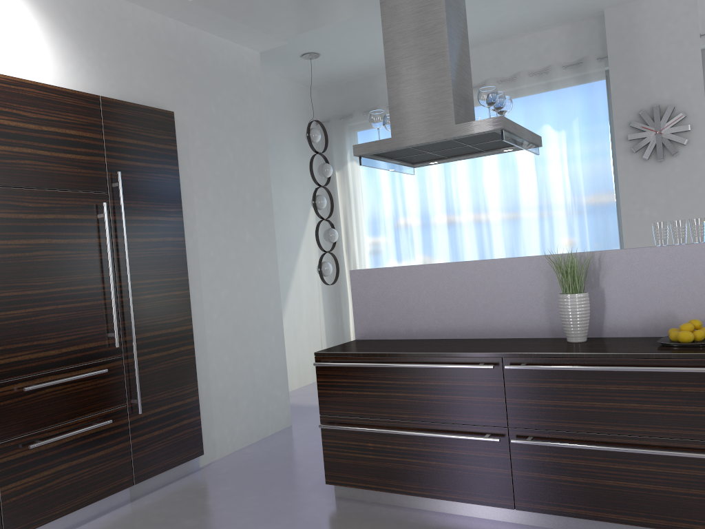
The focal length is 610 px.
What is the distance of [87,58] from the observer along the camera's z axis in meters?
3.75

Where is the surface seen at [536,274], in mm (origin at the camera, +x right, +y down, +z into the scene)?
(999, 54, 3311)

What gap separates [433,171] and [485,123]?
3.28m

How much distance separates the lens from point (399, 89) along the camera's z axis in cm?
374

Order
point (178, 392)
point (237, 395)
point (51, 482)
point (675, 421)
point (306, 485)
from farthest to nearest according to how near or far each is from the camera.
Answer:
1. point (237, 395)
2. point (178, 392)
3. point (306, 485)
4. point (51, 482)
5. point (675, 421)

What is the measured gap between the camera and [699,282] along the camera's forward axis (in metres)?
2.92

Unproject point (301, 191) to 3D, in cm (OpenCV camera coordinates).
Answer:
(-60, -85, 711)

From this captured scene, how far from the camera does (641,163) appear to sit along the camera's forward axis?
18.4 feet

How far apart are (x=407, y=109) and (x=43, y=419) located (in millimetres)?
2706

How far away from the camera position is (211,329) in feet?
14.7

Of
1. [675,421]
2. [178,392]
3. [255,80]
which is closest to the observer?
[675,421]

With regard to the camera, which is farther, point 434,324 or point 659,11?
point 659,11

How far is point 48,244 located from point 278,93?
402 cm

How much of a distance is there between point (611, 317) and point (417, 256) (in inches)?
150

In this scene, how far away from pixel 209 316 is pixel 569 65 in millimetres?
4193

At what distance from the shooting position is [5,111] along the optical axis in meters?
3.22

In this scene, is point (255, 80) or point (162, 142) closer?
point (162, 142)

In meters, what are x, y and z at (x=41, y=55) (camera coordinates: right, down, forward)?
(-1.78, -1.19, 3.49)

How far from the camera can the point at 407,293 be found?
371cm

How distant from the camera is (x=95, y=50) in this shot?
12.5 ft

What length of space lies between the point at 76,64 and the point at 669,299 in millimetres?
3566

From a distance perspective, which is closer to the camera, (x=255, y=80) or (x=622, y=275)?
(x=622, y=275)

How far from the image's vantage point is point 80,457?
11.3 ft
